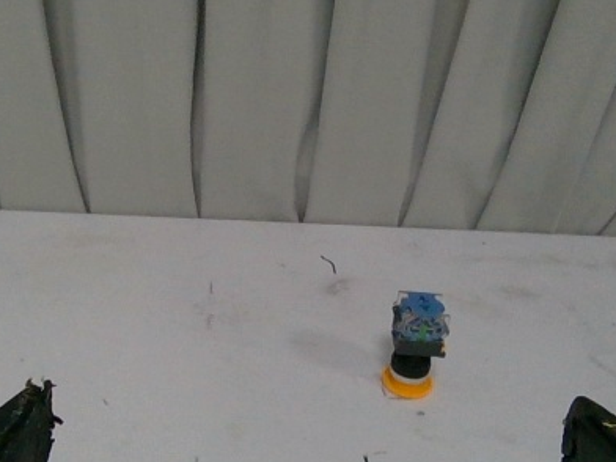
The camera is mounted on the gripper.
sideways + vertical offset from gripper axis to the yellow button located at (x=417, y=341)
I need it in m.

right: 0.11 metres, down: 0.20 metres

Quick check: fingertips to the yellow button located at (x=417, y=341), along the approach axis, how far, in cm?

28 centimetres

